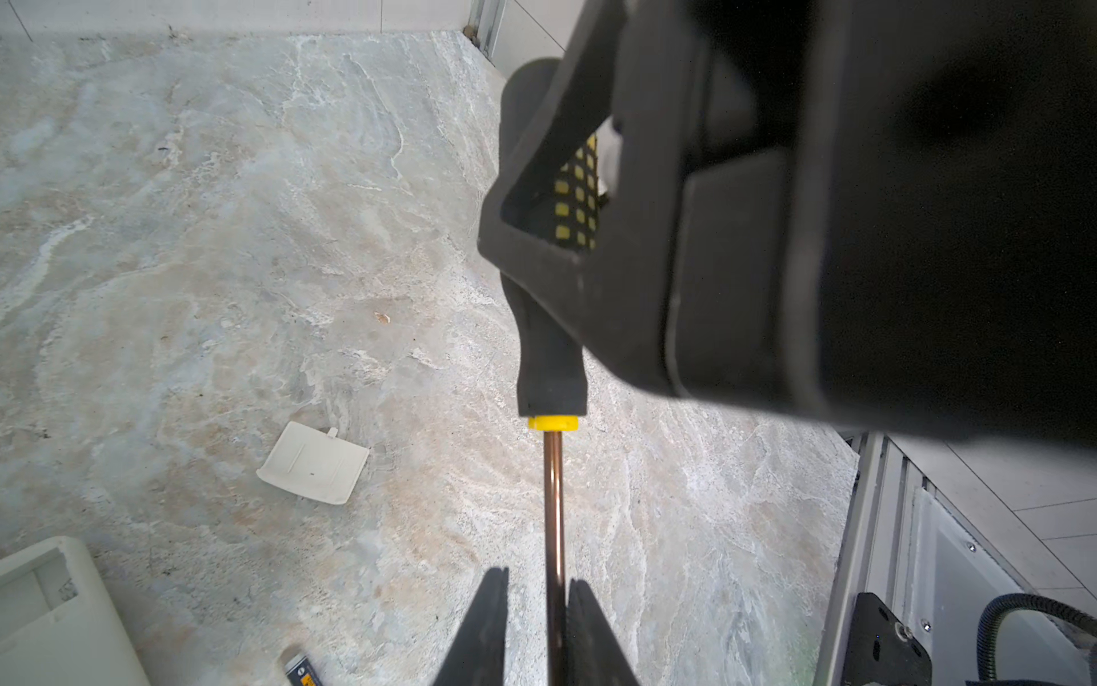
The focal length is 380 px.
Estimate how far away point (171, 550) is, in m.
0.19
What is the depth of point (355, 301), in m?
0.28
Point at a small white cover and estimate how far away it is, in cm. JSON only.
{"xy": [314, 465], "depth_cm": 22.5}
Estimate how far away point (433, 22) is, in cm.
51.9
